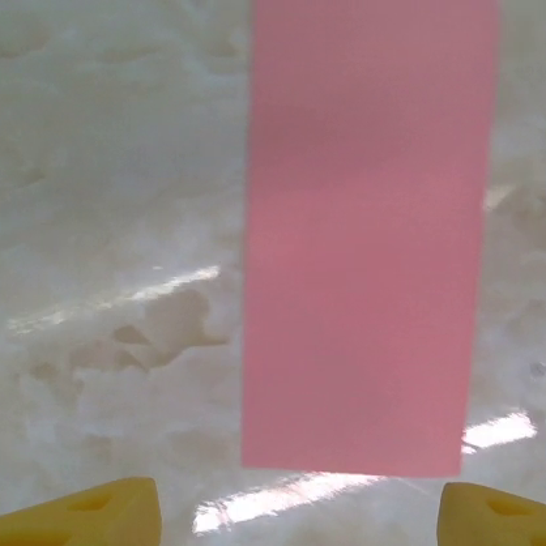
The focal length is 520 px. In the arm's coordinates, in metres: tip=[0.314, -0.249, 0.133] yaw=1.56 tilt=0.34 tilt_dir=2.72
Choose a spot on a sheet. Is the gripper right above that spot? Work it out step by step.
Sheet: at (369, 235)
Spot straight below the gripper: (258, 360)
Error right in the image: about 0.044 m
Error up in the image: about 0.050 m
Image right, in the arm's axes = (cos(yaw), sin(yaw)) = (cos(1.56), sin(1.56)) = (0.011, 1.000)
Image up, in the arm's axes = (-sin(yaw), cos(yaw)) = (-1.000, 0.011)
Move = error right * image right + error up * image up = 0.044 * (0.011, 1.000) + 0.050 * (-1.000, 0.011) = (-0.050, 0.045) m
Goal = tip + move = (0.314, -0.249) + (-0.050, 0.045) = (0.264, -0.204) m
Distance to move = sqrt((-0.050)^2 + 0.045^2) = 0.067 m
Lined up (within 0.02 m)? 0.067 >= 0.02, so no
